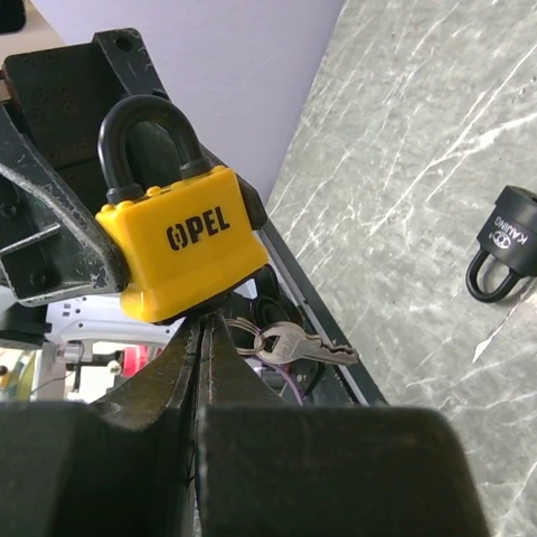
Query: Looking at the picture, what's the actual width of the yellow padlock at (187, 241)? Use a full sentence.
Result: The estimated width of the yellow padlock at (187, 241) is 4.4 centimeters.
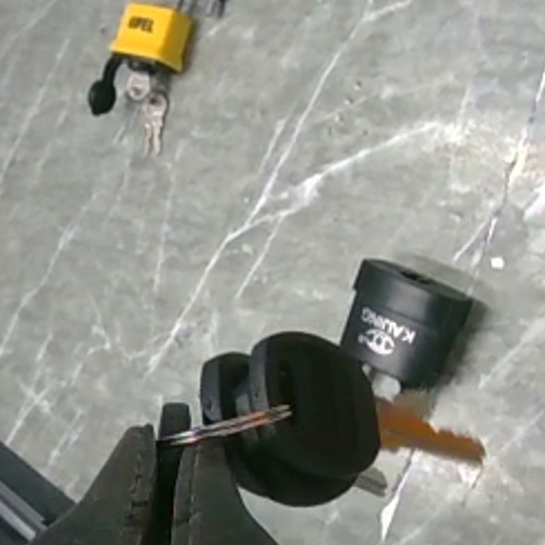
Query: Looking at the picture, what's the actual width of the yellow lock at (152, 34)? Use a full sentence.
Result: The estimated width of the yellow lock at (152, 34) is 4.8 centimeters.
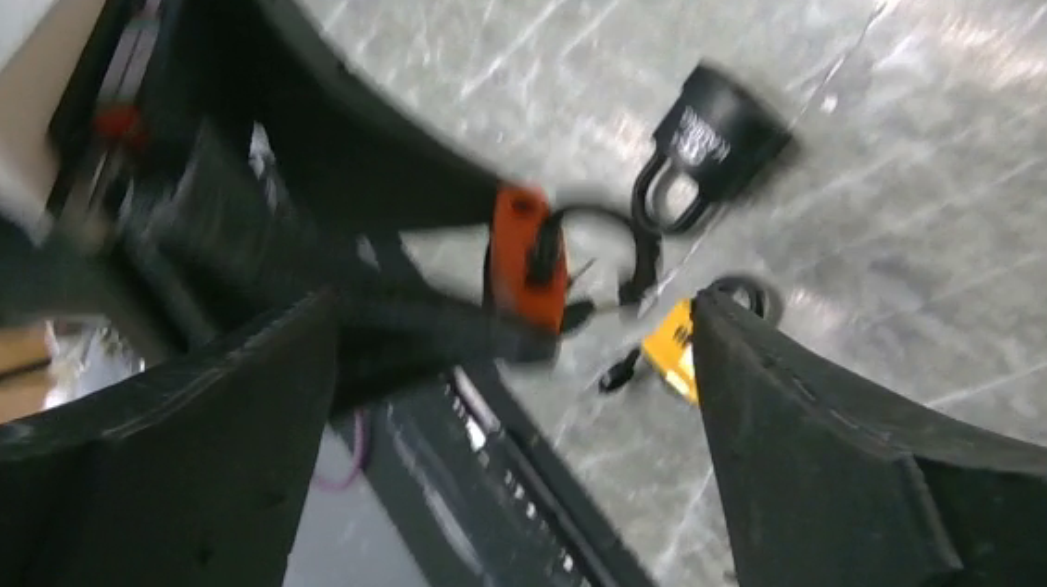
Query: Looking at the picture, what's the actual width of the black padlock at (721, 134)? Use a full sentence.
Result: The estimated width of the black padlock at (721, 134) is 5.3 centimeters.
